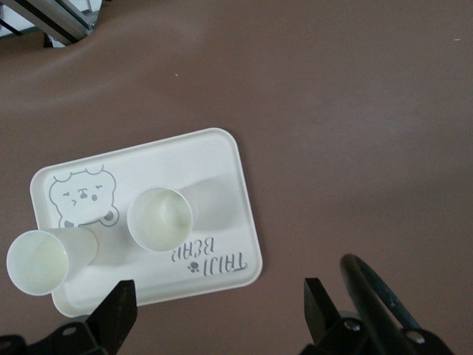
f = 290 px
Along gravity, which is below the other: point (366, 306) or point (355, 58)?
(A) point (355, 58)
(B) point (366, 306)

A

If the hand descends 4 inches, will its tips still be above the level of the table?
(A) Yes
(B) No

A

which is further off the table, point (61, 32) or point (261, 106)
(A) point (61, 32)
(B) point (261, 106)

A

